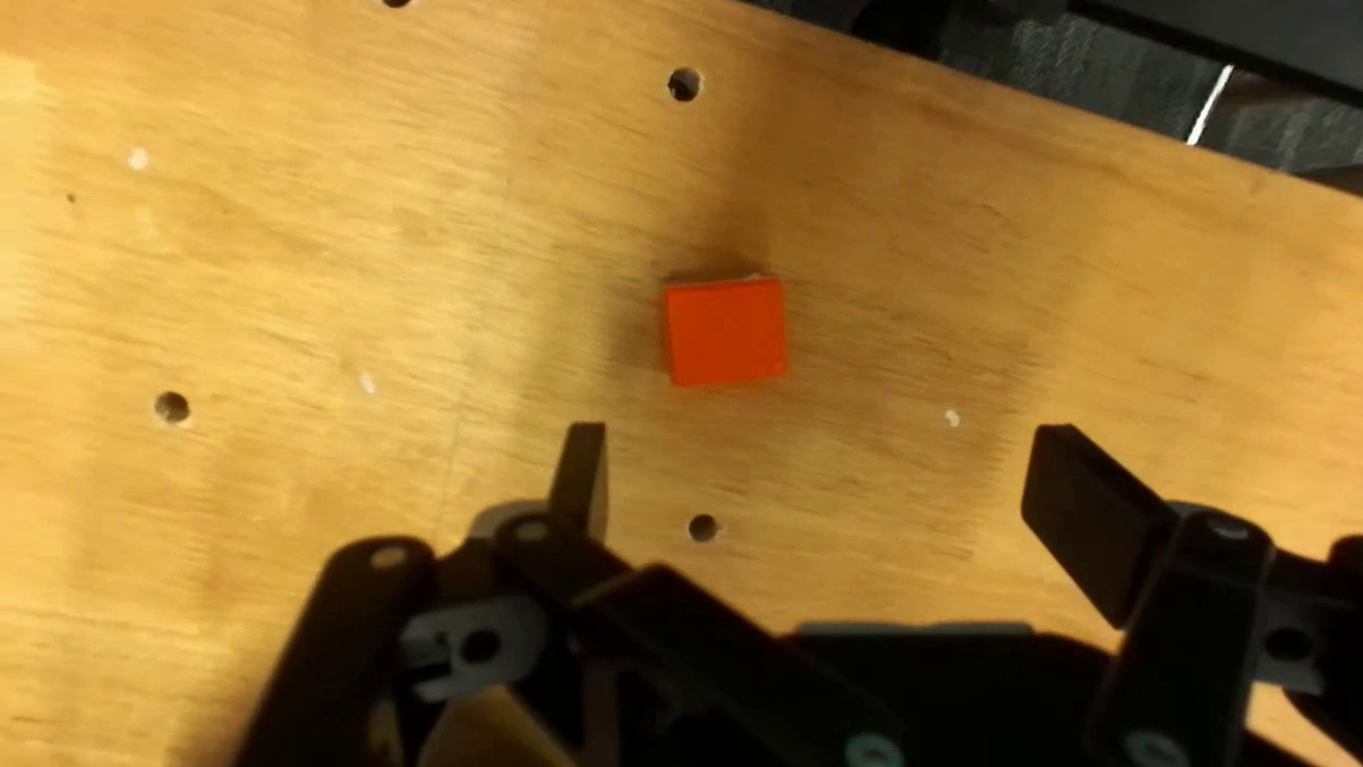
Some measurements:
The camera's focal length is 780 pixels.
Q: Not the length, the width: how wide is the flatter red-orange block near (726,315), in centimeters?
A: 3.3 centimeters
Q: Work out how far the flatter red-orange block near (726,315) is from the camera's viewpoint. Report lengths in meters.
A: 0.215 meters
